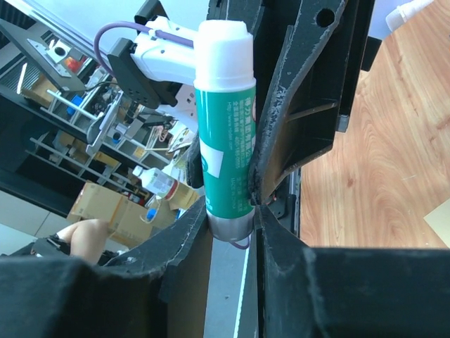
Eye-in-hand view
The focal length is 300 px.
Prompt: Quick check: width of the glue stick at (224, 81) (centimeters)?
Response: 1.8cm

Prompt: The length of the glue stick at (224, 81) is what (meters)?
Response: 0.075m

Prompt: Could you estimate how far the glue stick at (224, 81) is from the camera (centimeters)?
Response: 8.8cm

